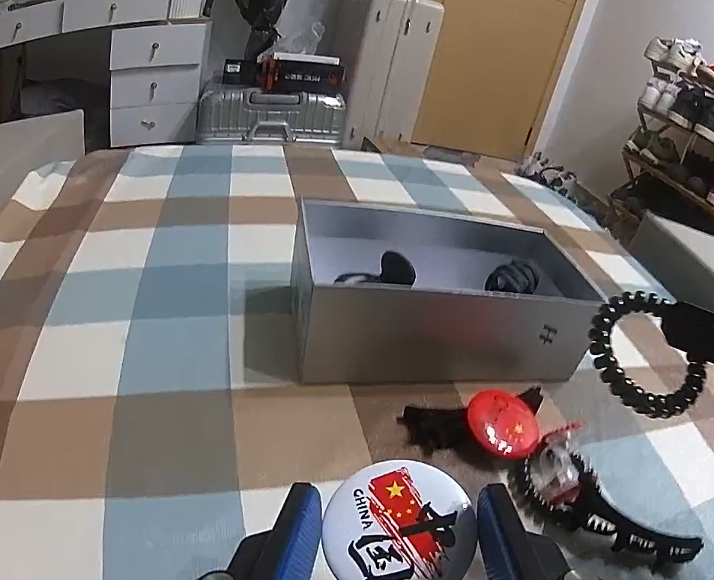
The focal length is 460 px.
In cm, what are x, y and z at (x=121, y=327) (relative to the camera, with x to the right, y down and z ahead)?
(-14.6, 1.7, 26.0)

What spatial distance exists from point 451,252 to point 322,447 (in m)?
0.18

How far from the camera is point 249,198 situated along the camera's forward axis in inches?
17.13

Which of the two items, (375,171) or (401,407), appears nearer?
(401,407)

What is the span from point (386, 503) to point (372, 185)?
434 mm

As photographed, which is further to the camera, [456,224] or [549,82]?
[549,82]

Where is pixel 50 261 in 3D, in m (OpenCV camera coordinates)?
(-0.241, -0.035, 0.307)

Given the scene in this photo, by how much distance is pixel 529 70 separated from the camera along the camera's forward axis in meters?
2.18

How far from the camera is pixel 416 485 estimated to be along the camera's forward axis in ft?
0.38

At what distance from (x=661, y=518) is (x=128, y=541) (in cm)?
27.8

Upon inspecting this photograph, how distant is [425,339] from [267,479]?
108 mm

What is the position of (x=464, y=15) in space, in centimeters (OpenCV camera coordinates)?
(48.1, -139.3, 195.7)

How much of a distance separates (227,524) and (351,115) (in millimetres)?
1666

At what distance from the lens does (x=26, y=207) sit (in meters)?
0.37

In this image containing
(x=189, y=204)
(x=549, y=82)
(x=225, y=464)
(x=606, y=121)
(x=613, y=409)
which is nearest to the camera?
(x=225, y=464)

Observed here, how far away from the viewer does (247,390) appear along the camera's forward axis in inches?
9.25

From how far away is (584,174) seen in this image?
7.079ft

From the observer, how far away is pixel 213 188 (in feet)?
1.45

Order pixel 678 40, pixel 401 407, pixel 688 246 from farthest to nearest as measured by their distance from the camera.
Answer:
pixel 678 40 > pixel 688 246 > pixel 401 407

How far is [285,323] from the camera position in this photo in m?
0.29

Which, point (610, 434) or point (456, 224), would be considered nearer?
point (610, 434)

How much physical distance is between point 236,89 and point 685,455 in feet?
4.87

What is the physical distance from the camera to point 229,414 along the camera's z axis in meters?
0.22
